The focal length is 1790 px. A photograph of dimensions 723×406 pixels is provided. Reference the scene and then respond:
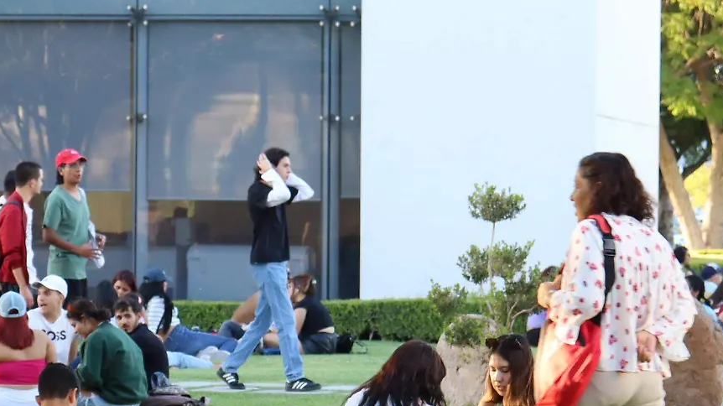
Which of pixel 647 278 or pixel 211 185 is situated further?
pixel 211 185

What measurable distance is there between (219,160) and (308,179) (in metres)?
1.23

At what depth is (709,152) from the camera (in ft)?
160

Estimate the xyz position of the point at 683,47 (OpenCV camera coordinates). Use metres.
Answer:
(7.03, -3.39, 39.60)

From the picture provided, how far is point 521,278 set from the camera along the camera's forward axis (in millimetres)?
13473

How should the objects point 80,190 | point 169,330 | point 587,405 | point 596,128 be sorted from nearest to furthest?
point 587,405, point 80,190, point 169,330, point 596,128

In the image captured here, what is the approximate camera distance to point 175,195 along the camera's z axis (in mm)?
24138

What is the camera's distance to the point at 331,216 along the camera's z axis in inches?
946

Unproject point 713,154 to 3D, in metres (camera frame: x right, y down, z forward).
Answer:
(8.39, -1.15, 43.29)

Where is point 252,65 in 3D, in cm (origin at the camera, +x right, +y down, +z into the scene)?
(-147, -186, 2412)

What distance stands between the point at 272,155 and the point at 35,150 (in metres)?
9.59

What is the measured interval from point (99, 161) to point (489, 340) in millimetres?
12472

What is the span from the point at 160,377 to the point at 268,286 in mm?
1274

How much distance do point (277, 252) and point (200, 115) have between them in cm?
921

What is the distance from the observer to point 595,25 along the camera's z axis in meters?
23.3

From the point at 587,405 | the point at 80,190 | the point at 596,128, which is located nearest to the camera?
the point at 587,405

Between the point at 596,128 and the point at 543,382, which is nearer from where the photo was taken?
the point at 543,382

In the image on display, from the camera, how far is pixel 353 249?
23932 mm

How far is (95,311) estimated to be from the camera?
540 inches

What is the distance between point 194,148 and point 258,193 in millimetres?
9006

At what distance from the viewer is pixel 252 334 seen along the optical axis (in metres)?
15.8

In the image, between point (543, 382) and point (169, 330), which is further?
point (169, 330)

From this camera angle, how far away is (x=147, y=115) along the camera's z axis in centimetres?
2417
